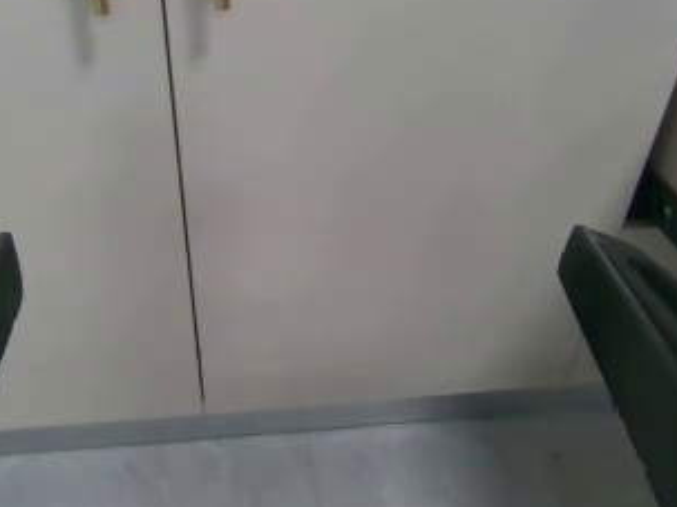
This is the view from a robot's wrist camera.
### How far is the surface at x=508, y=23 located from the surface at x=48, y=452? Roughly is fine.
Just about 69 cm.

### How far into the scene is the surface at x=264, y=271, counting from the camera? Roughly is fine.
Approximately 68 cm.

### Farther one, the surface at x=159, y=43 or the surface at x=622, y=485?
Farther: the surface at x=622, y=485

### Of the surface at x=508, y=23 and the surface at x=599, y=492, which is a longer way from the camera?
The surface at x=599, y=492 is deeper.

